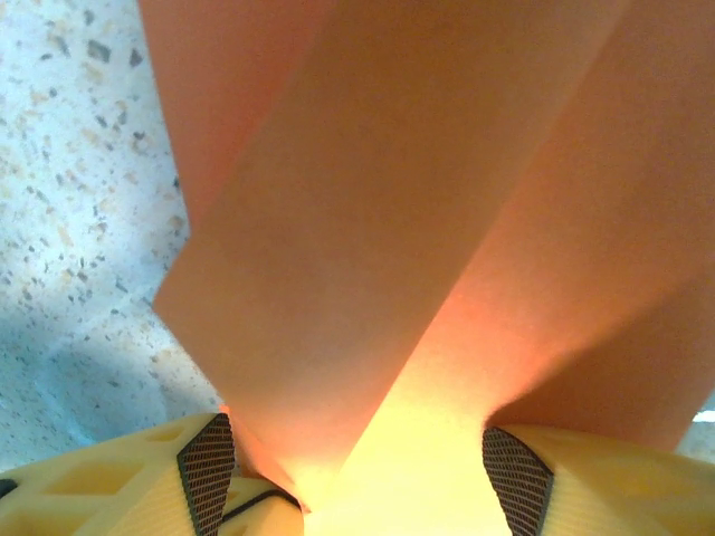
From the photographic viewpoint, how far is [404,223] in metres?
0.067

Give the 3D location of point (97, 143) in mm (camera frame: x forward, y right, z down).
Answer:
(86, -52, -26)

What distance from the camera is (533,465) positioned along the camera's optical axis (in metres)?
0.074

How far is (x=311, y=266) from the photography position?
0.075 meters

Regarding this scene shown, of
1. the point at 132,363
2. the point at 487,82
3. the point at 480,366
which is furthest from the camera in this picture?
the point at 132,363

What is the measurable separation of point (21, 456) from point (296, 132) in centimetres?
22.2

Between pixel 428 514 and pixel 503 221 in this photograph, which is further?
pixel 428 514

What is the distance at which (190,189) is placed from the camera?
0.081m

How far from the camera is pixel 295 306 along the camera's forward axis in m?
0.080

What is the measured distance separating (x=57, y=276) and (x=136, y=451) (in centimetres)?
6.7

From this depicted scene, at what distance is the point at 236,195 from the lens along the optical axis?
7.6 centimetres

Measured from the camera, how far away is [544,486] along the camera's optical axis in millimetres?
72

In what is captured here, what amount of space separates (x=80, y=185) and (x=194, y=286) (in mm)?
35

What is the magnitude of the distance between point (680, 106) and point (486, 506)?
8.4cm

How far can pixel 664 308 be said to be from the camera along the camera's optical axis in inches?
2.67

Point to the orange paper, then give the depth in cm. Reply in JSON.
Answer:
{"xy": [368, 222], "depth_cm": 6.9}

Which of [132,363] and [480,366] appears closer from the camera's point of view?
[480,366]

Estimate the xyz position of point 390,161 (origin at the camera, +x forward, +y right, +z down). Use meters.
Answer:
(0.064, 0.005, -0.016)
